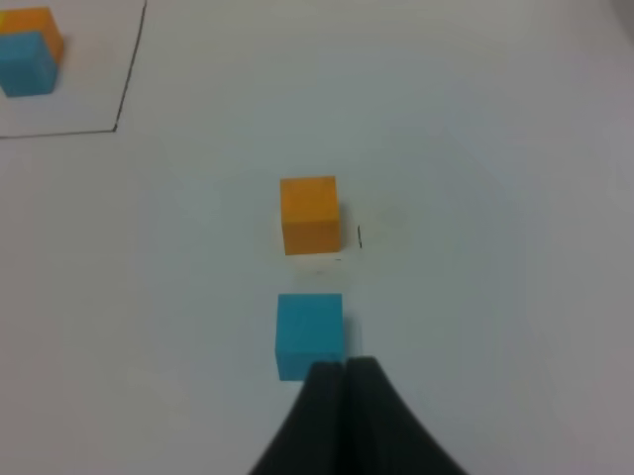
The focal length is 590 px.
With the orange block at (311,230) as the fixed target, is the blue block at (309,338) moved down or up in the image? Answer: Up.
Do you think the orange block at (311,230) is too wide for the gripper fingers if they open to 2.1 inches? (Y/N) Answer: N.
